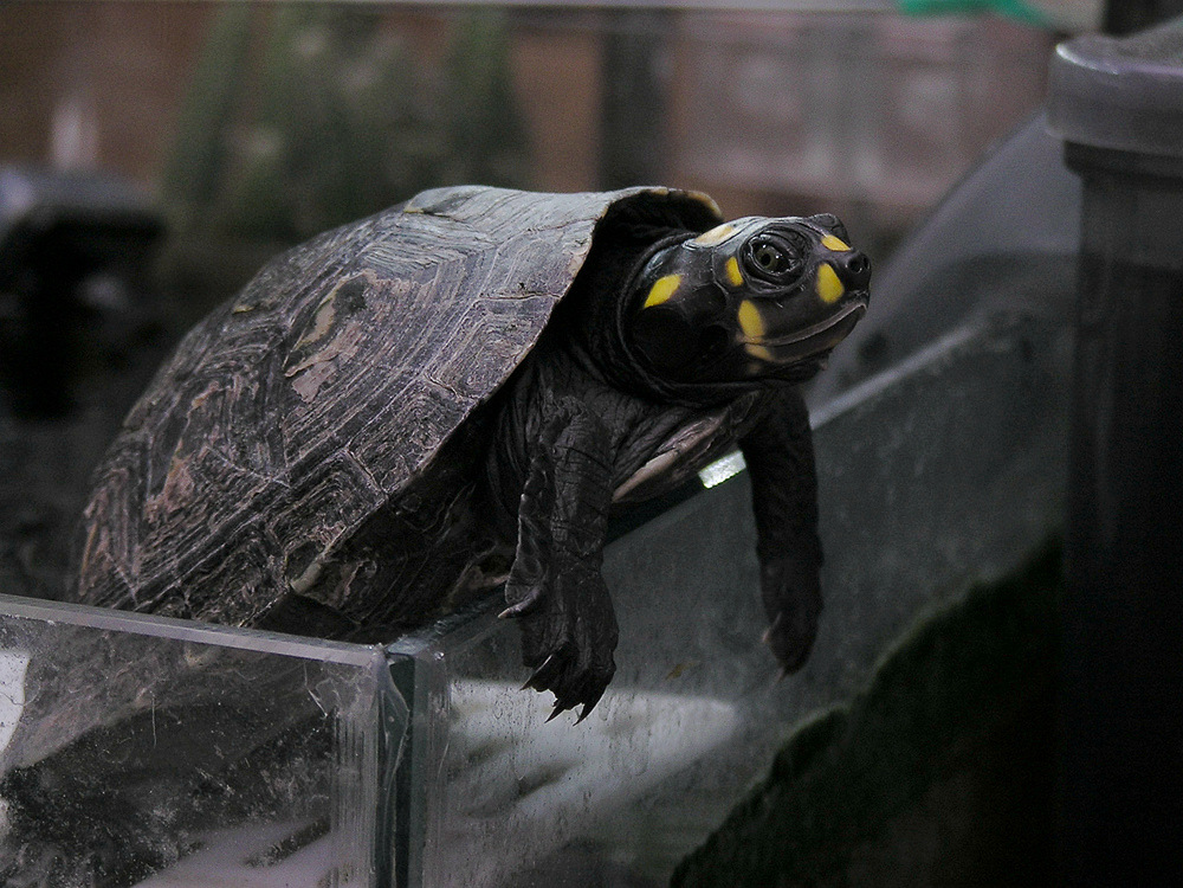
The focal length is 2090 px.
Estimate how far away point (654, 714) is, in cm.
58.3
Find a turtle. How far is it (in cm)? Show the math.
Location: (479, 423)
Endpoints: (83, 518), (864, 310)
Apparent size = √((864 - 83)² + (518 - 310)²) = 808 px
Physical size ≈ 22.5 cm
Distance = focal length × physical size / apparent size = 2090 × 22.5 / 808 = 58.2 cm
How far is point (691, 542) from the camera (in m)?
0.60
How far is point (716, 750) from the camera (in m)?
0.62
